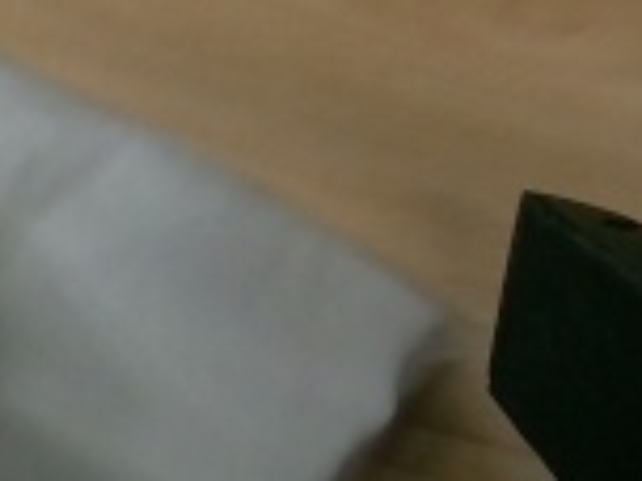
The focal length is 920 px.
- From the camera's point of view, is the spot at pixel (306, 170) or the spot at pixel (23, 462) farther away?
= spot at pixel (306, 170)
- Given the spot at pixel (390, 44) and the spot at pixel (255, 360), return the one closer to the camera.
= spot at pixel (255, 360)
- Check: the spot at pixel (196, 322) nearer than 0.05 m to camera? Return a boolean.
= False
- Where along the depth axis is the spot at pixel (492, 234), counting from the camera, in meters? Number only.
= 0.134
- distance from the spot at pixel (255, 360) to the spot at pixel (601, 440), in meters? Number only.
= 0.048
